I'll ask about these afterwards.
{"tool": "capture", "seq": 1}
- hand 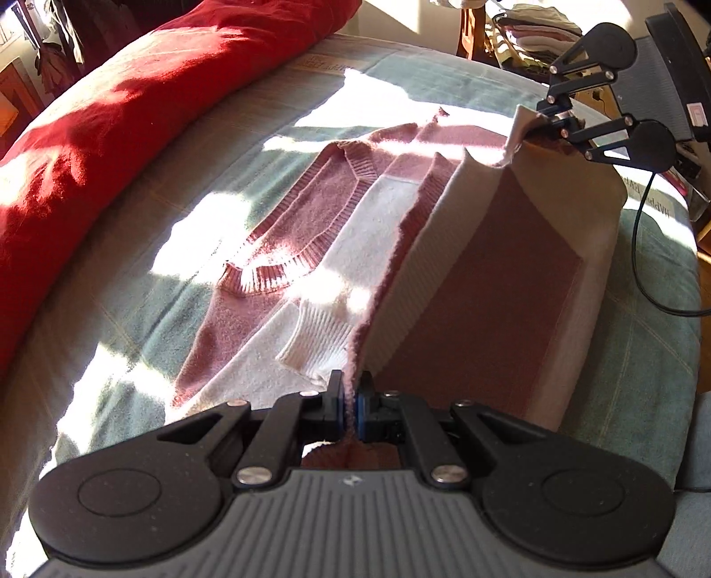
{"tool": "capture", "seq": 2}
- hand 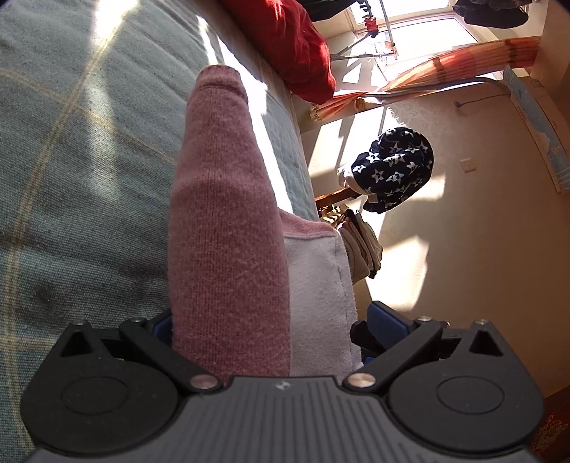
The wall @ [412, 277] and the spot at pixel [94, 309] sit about 1602 millimetres from each other.
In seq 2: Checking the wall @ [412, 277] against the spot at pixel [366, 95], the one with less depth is the wall @ [412, 277].
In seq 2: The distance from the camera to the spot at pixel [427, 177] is 1091 millimetres.
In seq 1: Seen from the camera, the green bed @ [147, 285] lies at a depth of 308 millimetres.
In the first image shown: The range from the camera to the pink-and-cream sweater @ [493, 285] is 228 millimetres.
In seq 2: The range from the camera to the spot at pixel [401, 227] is 1537 millimetres.
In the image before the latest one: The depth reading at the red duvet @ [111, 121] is 321 millimetres.
